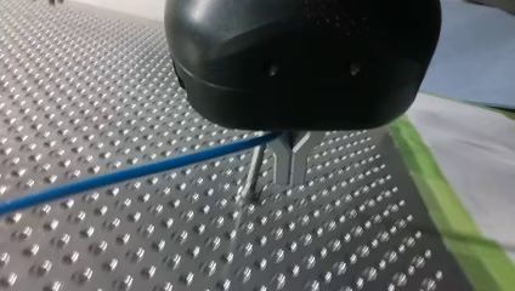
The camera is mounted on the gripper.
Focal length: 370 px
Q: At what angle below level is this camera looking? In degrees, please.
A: About 27 degrees
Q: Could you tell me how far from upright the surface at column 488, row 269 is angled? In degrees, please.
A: About 89 degrees
